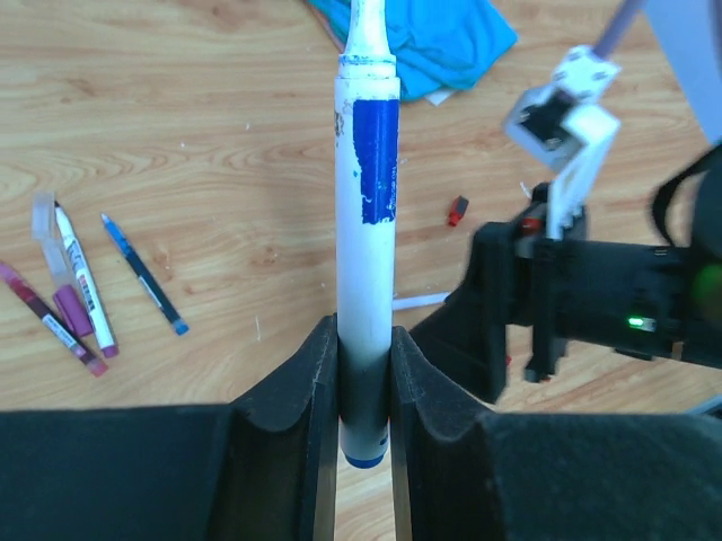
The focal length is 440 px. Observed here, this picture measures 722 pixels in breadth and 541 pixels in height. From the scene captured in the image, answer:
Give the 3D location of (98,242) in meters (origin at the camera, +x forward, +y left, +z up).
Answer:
(0.359, 0.222, 0.026)

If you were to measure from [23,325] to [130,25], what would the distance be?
299mm

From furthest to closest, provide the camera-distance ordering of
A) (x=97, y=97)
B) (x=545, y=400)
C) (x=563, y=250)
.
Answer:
(x=545, y=400), (x=97, y=97), (x=563, y=250)

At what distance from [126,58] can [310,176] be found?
0.20 meters

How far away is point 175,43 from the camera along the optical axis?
1.422ft

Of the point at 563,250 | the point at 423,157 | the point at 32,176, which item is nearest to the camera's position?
the point at 563,250

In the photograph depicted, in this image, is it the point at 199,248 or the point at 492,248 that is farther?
the point at 199,248

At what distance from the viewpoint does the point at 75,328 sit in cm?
33.0

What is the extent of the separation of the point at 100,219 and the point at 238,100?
0.17 m

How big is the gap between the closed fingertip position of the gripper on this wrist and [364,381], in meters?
0.03

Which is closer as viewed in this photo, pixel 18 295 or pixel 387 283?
pixel 387 283

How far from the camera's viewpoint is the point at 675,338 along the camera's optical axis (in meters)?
0.20

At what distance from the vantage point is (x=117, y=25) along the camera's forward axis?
0.42m

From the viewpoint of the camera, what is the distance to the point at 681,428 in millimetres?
34

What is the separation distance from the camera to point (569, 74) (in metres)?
0.19

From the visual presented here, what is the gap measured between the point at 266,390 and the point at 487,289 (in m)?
0.15

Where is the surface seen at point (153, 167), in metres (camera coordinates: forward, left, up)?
(0.391, 0.191, 0.096)

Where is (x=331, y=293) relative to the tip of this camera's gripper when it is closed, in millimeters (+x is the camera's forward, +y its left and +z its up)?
(260, 33, 1)

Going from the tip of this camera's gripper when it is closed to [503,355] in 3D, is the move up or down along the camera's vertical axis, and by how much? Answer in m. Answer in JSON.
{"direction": "down", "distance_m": 0.026}

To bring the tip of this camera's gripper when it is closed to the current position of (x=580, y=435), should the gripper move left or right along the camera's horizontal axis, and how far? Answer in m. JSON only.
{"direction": "right", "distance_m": 0.017}

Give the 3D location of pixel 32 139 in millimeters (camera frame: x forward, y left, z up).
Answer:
(366, 283, 114)

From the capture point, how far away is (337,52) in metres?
0.49

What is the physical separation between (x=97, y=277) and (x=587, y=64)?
1.195 feet

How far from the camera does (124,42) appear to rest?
41.7 cm

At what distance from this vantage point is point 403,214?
45.8 centimetres

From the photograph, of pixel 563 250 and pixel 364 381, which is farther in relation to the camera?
pixel 563 250

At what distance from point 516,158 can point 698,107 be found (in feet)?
1.32
